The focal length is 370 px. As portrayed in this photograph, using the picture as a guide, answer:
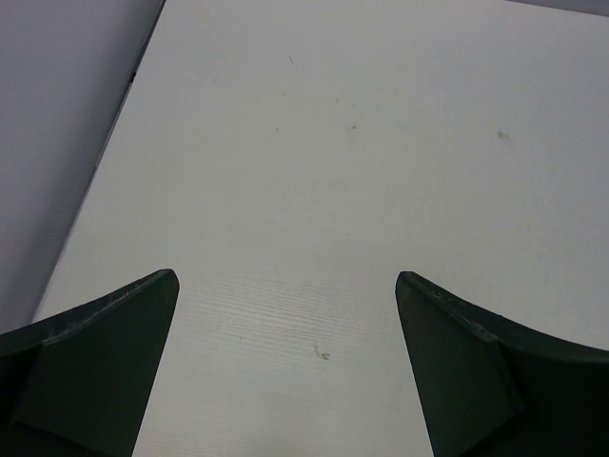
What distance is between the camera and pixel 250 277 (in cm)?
38.6

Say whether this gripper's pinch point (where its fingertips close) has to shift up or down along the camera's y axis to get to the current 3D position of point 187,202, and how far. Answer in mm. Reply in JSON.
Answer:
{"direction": "up", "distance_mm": 53}

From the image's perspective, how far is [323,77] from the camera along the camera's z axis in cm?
48.4

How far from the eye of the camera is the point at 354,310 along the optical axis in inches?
14.88

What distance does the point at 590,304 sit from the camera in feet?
1.280

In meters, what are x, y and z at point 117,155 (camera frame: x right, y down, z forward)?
(-0.214, -0.092, 0.431)

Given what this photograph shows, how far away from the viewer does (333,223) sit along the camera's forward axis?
411 millimetres

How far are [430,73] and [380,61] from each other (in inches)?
2.73

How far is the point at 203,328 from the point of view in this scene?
1.200ft

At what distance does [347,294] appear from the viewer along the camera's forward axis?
1.259ft

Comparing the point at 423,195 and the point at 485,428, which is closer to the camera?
the point at 485,428

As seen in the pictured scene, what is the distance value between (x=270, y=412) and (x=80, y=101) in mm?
424

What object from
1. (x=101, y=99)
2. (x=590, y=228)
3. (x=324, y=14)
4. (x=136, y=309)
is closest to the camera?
(x=136, y=309)

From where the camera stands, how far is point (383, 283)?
0.389m

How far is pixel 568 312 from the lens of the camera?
1.266 ft

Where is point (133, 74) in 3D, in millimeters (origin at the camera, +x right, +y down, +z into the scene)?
(-223, -214, 493)

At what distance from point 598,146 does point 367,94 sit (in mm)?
297

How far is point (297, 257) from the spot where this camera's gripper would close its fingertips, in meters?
0.246

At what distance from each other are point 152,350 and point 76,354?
44mm

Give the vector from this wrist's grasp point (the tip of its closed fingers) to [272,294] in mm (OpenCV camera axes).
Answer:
(-23, 45, 231)

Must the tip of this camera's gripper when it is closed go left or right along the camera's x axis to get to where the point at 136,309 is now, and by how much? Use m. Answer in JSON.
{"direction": "left", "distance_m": 0.044}

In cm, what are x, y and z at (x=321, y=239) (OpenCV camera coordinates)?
(2.2, 0.5, 40.4)

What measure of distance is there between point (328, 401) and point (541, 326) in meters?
0.234

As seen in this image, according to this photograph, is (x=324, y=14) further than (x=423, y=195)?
Yes

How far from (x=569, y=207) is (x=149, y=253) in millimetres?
479

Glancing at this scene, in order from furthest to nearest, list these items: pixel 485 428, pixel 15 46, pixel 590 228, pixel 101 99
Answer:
pixel 101 99 → pixel 590 228 → pixel 15 46 → pixel 485 428

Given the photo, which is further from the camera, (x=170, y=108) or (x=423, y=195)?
(x=170, y=108)
